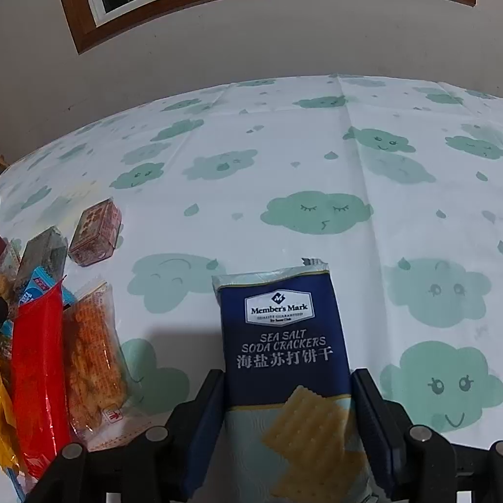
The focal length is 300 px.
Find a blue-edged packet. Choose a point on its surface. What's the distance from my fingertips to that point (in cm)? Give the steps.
Where the fingertips would meet: pixel (289, 379), depth ≈ 12.9 cm
Blue-edged packet: pixel (297, 451), depth ≈ 9.4 cm
Ahead = object depth - fingertip depth = 9.4 - 12.9 = -3.5 cm
Right of the fingertips ≈ 0.2 cm
Down from the fingertips ≈ 1.7 cm
Straight-line distance = √(ahead² + right² + down²) = √((-3.5)² + 0.2² + 1.7²) = 3.9 cm
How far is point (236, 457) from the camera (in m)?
0.093
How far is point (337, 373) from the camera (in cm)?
10.8
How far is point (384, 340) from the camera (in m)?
0.135
